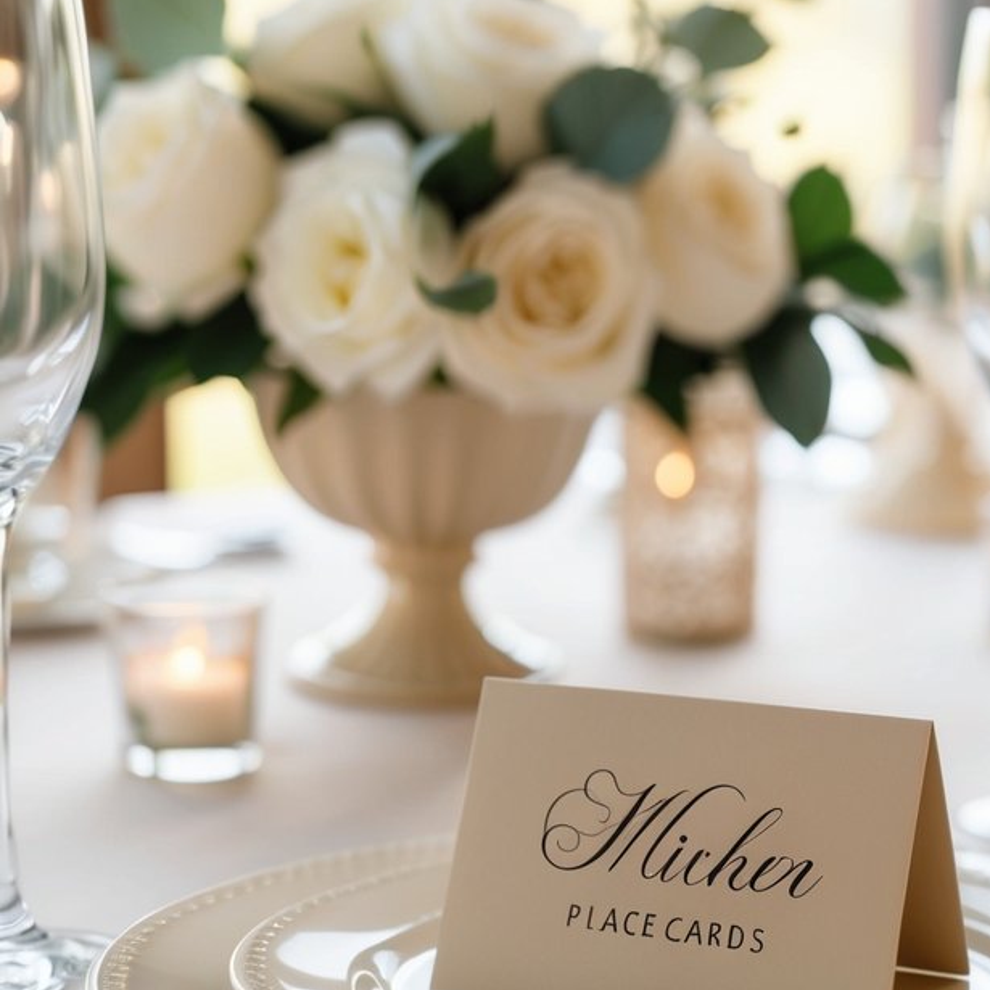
Q: How far back from the lens is the beige place card near (701, 862) in cm? No need to be exact.
A: 74 cm
Q: How far is the flower arrangement near (462, 197) from me, looking through this camera in cm? No need to be exact.
A: 108 cm
Q: Depth reading at the surface at (694, 905) in cm? No need to be exact.
A: 73 cm
Q: distance the surface at (372, 647) and the beige place card near (701, 862)
(in cm) No need to be exact.
A: 47 cm
